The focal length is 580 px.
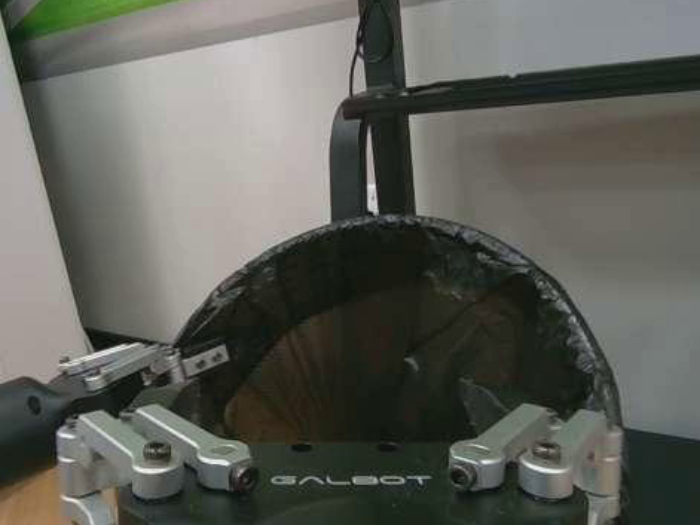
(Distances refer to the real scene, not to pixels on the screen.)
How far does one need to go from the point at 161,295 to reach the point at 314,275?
104.2cm

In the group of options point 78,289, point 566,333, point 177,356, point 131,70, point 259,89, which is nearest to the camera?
point 566,333

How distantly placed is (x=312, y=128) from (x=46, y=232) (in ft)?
1.66

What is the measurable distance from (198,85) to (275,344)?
827mm

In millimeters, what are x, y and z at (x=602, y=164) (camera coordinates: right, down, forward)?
(332, -130, 794)

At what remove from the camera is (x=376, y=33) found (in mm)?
723

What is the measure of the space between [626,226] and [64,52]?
3.712ft

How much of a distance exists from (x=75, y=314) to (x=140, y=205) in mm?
294

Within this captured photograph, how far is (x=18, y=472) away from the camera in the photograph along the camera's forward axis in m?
0.26

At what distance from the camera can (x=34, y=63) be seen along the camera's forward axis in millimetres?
1251

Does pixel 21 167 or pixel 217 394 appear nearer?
pixel 217 394

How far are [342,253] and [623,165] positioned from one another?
58.1 cm

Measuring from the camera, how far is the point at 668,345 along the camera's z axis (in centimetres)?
83.2

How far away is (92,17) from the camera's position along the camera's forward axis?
112.4 cm

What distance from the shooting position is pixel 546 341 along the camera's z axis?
0.895ft

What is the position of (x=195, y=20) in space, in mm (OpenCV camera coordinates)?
(-276, -434, 1015)

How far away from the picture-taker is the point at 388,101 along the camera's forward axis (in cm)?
57.1

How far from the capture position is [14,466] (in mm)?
257

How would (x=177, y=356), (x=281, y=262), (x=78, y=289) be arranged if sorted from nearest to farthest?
1. (x=177, y=356)
2. (x=281, y=262)
3. (x=78, y=289)

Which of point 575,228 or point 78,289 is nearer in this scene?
point 575,228

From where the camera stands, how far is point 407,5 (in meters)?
0.84

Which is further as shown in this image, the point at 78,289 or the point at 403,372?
the point at 78,289

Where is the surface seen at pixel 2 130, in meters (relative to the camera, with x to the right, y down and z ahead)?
(-0.571, -0.218, 0.907)
